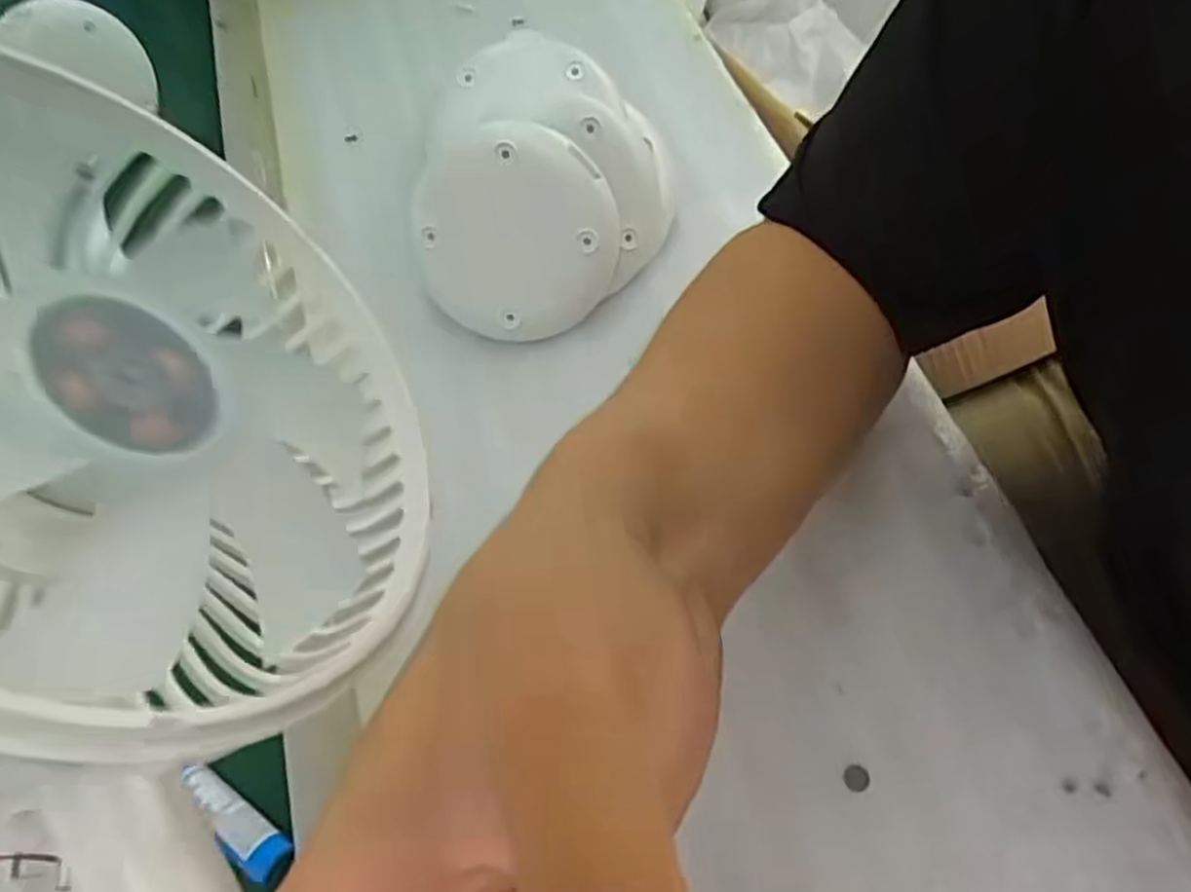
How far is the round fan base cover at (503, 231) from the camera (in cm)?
39.9
